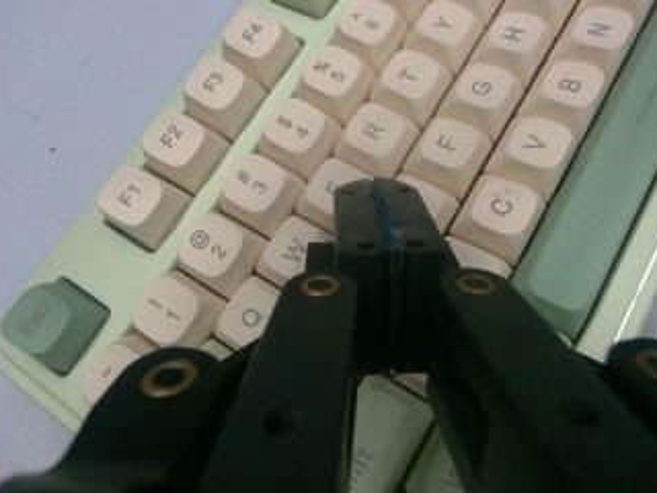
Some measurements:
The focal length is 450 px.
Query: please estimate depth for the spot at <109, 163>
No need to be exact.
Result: 176 millimeters.
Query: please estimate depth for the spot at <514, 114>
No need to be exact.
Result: 116 millimeters.
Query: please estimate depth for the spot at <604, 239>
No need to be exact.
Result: 97 millimeters.
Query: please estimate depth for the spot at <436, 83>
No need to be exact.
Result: 118 millimeters.
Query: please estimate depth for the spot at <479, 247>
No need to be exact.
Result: 102 millimeters.
